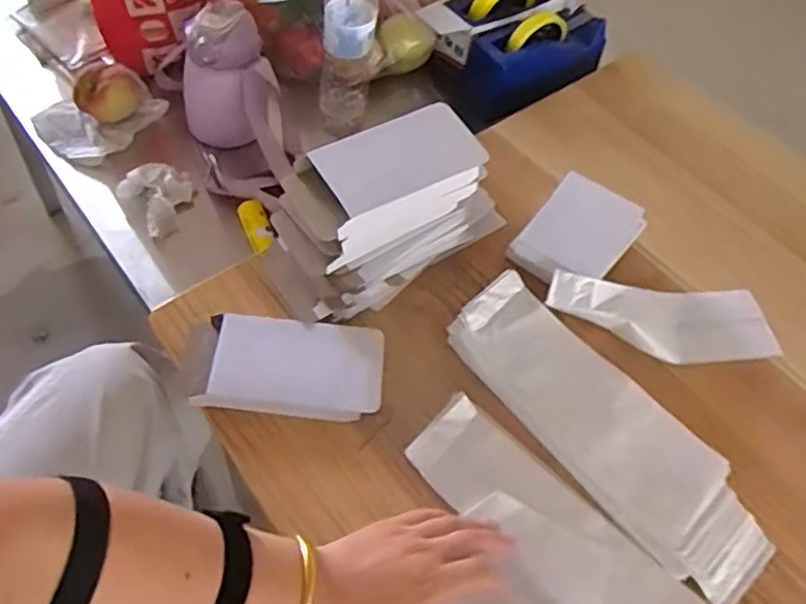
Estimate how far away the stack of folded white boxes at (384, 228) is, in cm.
70.1
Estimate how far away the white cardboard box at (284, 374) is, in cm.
64.8
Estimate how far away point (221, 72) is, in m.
0.85
